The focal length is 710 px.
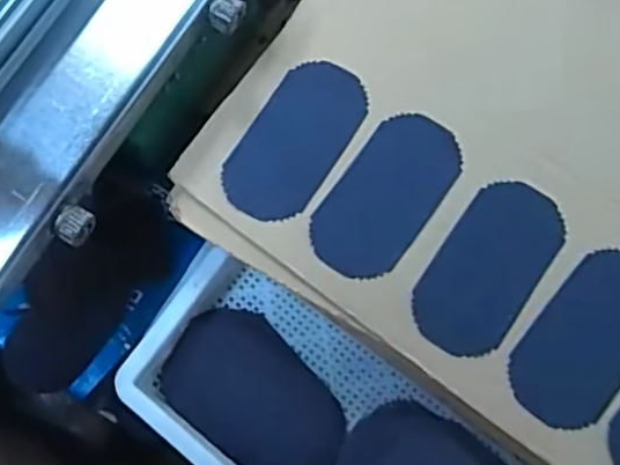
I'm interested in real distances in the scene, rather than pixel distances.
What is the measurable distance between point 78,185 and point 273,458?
29.0 centimetres

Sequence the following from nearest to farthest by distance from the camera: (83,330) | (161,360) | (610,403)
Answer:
(610,403) → (161,360) → (83,330)

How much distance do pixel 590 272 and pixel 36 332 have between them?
17.66 inches

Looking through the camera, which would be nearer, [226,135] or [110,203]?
[226,135]

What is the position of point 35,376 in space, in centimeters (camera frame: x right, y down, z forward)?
(-23.8, 12.6, 59.1)

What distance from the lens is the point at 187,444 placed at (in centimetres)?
51.1

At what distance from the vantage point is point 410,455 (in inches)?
21.28

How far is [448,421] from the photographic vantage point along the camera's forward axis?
53.9cm

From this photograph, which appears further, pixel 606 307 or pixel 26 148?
pixel 606 307

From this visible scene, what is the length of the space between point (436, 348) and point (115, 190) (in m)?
0.34

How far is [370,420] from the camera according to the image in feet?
1.80

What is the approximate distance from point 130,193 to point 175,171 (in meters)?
0.17

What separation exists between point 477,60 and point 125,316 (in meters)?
0.36

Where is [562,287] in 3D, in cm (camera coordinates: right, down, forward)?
(17.0, 3.7, 51.8)

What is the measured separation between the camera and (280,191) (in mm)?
516

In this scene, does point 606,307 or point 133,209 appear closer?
point 606,307

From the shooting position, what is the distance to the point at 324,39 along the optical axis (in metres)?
0.55

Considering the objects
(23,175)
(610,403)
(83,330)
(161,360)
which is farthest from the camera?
(83,330)

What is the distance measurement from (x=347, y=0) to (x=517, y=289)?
0.25m

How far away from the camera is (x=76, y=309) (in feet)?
2.04

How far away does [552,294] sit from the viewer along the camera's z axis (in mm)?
517

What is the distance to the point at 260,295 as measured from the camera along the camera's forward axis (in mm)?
584

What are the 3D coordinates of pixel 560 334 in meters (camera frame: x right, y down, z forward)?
(0.166, 0.068, 0.510)
